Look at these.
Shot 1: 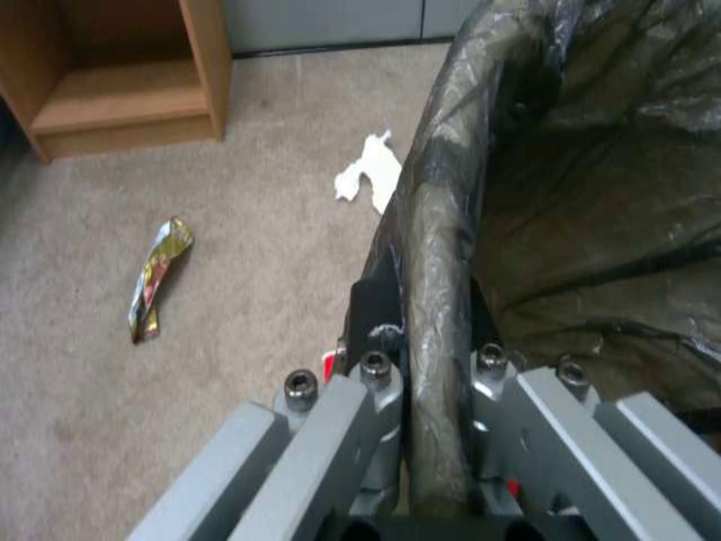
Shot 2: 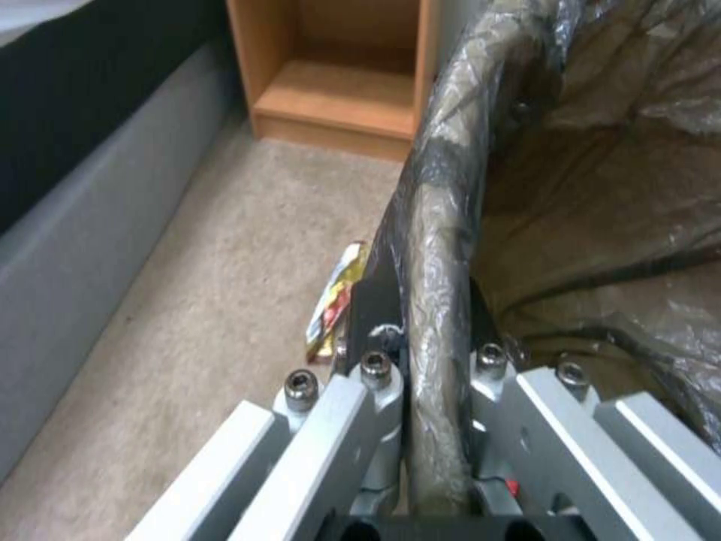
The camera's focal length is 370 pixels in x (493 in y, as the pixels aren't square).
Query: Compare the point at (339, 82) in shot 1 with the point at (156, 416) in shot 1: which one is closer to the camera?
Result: The point at (156, 416) in shot 1
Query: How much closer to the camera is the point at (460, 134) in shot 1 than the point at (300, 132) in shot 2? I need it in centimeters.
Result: 72.6 cm
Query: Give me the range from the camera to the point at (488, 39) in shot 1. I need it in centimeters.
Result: 12.8 cm
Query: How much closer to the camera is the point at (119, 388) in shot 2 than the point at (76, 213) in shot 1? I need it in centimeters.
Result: 17.9 cm
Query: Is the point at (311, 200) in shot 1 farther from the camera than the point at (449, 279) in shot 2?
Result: Yes
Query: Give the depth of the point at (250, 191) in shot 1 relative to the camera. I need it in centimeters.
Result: 75.7 cm
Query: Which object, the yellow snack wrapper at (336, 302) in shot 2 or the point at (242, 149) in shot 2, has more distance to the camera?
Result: The point at (242, 149) in shot 2
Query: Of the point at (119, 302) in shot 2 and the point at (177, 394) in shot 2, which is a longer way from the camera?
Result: The point at (119, 302) in shot 2
